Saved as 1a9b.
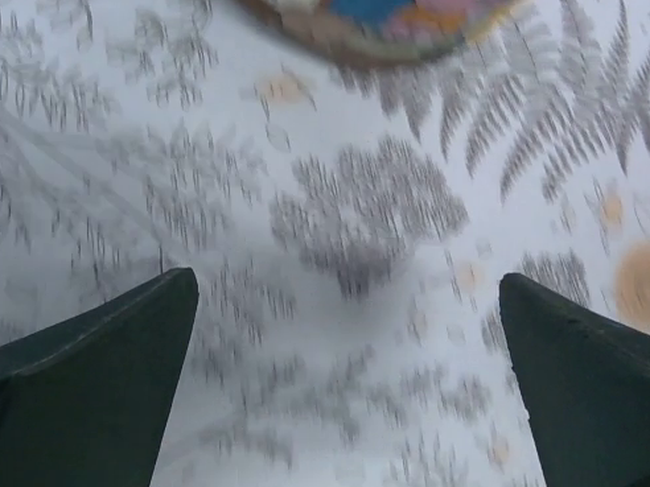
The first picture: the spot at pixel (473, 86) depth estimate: 197 mm
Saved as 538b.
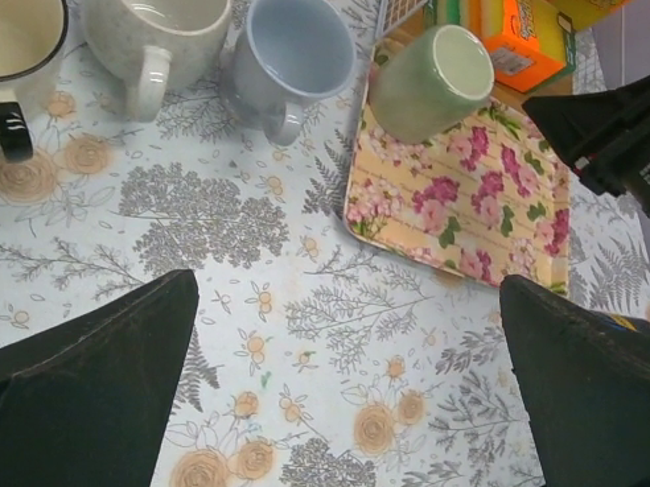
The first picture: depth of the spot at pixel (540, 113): 207 mm
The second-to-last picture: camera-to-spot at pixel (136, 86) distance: 161 mm
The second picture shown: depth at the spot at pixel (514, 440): 513 mm
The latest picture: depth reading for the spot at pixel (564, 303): 112 mm
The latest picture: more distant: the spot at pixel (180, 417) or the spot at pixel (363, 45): the spot at pixel (363, 45)
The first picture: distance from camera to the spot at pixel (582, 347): 95 mm
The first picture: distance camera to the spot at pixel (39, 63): 153 mm
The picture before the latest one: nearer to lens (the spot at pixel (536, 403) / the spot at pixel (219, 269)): the spot at pixel (536, 403)
